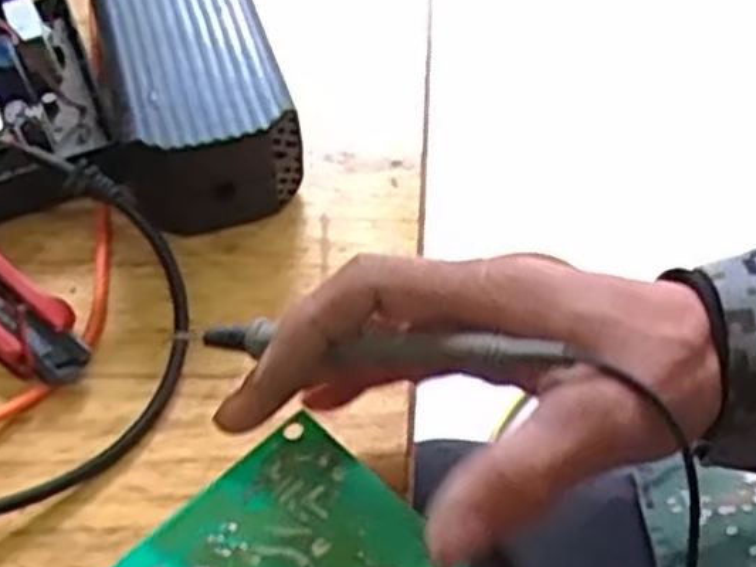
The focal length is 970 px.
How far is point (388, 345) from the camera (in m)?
0.32
